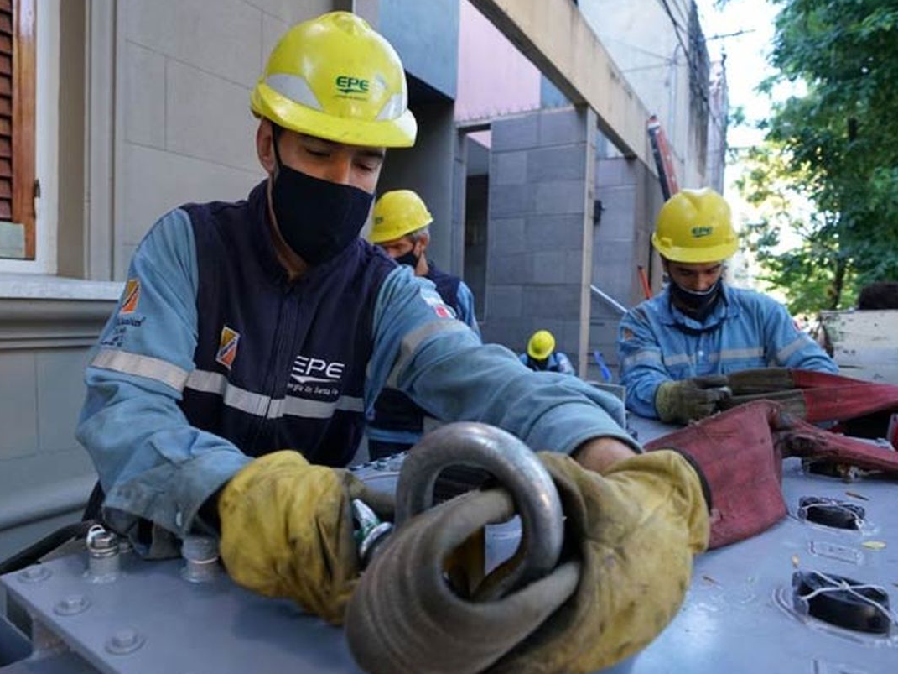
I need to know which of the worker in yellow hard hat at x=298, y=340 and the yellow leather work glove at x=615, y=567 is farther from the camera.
Out of the worker in yellow hard hat at x=298, y=340 and the yellow leather work glove at x=615, y=567, the one further from the camera is the worker in yellow hard hat.
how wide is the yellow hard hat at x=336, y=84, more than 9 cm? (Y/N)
Y
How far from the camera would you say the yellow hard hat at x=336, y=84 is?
By my estimate, the yellow hard hat at x=336, y=84 is 97.8 cm from the camera.
